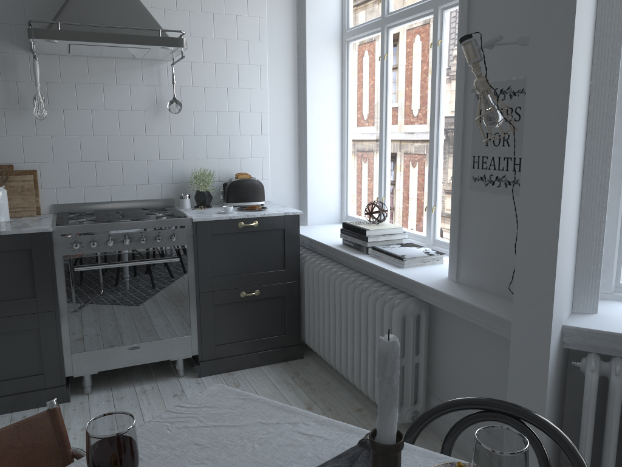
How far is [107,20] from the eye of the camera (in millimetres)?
3082

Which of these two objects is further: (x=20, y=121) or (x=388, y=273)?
(x=20, y=121)

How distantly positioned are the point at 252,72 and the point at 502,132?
235cm

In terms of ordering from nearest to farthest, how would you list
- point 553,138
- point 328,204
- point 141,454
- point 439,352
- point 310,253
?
point 141,454 < point 553,138 < point 439,352 < point 310,253 < point 328,204

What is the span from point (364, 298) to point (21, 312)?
6.22ft

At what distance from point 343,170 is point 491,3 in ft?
6.90

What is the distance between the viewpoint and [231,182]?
12.5ft

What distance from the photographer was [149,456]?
3.82 ft

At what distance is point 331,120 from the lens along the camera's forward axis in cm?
414

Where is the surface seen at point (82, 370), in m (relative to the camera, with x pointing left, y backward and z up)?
(1.34, -3.17, -0.81)

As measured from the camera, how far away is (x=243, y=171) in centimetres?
401

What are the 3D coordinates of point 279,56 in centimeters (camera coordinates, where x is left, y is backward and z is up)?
(23, -398, 131)

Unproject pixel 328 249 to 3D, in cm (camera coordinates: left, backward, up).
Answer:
(-12, -352, -11)

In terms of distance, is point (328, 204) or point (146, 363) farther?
point (328, 204)

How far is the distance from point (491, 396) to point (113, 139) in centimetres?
279

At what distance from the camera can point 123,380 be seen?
11.3 feet

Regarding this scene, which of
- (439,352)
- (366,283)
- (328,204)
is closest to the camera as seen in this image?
(439,352)

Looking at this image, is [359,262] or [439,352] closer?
[439,352]

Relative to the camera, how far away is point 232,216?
3.38 metres

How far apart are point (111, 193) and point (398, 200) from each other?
1944 millimetres

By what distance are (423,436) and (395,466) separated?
2263mm

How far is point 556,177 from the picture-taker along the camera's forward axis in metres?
1.74

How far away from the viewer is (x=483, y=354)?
2.44m
